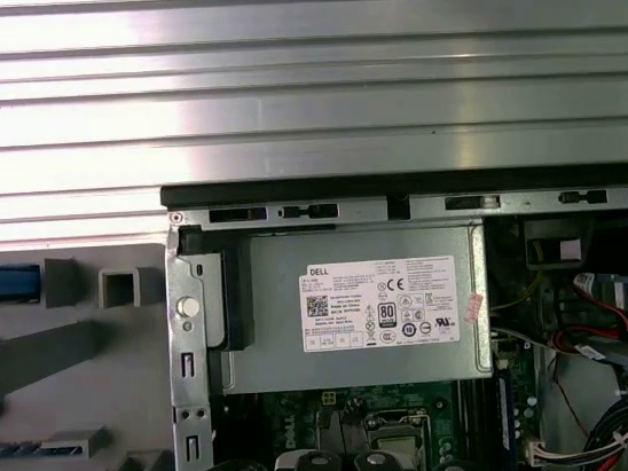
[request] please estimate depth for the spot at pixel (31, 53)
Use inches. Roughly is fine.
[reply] 15
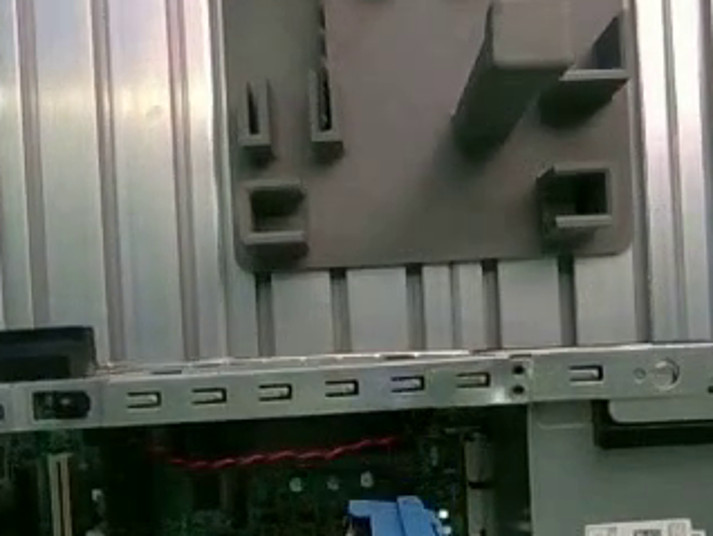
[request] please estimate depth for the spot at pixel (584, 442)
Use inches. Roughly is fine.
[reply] 12
